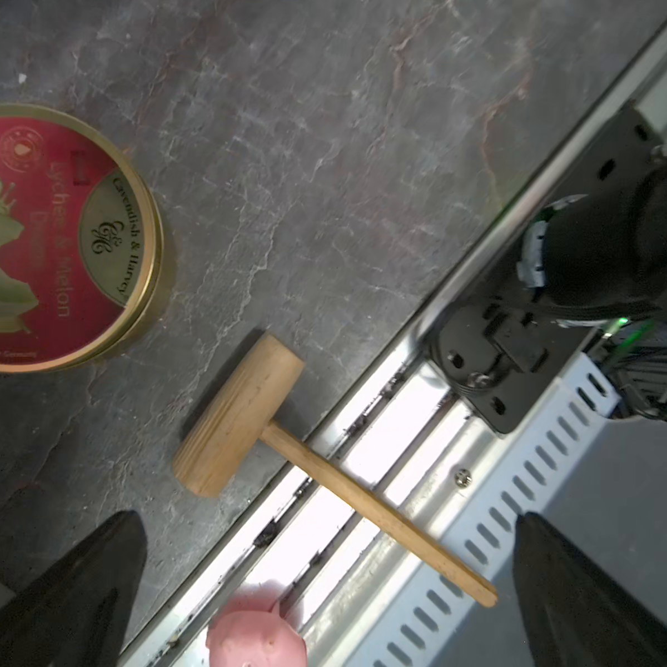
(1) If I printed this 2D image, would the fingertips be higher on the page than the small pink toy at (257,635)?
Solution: Yes.
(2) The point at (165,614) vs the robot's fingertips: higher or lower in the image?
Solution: In the image, the point at (165,614) appears lower than the robot's fingertips.
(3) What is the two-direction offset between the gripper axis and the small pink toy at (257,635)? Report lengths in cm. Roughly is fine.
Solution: Go 3 cm to the left and 11 cm down.
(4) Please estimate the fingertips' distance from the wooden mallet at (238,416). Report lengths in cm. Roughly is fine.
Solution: About 8 cm.
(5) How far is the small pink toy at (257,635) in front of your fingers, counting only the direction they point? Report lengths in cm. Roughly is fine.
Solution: 3 cm from the fingertips.
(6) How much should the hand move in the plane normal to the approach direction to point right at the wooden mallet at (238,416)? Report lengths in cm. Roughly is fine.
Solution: The in-plane displacement from the gripper axis to the wooden mallet at (238,416) amounts to 4 cm to the left and 2 cm down.
